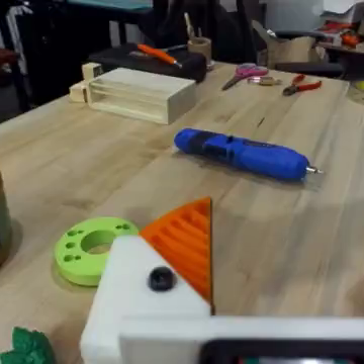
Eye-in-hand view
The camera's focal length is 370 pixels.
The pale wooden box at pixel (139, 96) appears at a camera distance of 70 centimeters.
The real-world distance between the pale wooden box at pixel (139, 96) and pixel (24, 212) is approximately 33 centimeters.
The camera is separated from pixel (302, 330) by 10 centimeters.
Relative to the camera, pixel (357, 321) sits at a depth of 10 centimeters.
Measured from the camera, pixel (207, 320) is 10 centimeters away.
